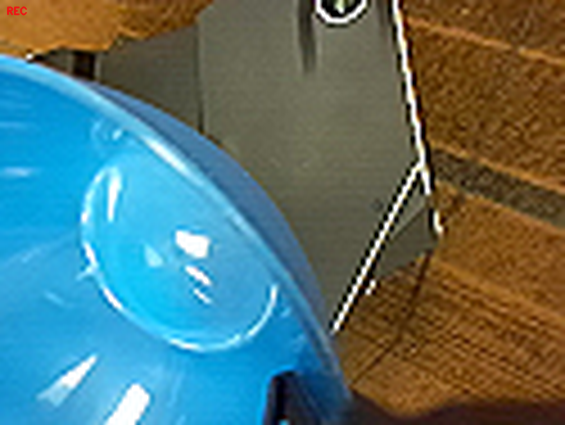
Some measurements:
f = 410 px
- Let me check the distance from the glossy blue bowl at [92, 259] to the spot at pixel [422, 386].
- approximately 0.646 m
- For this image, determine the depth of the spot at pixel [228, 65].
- approximately 0.502 m
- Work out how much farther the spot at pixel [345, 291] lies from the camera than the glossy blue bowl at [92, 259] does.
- approximately 0.218 m
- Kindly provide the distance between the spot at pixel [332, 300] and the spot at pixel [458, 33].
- approximately 0.537 m
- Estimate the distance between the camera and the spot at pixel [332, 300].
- approximately 0.410 m
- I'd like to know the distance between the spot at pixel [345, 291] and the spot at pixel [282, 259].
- approximately 0.316 m
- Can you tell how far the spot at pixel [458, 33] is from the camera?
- approximately 0.702 m
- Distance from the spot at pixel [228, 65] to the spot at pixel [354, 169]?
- approximately 0.210 m
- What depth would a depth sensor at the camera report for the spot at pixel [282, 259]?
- approximately 0.104 m
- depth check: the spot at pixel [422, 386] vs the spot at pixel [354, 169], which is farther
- the spot at pixel [422, 386]
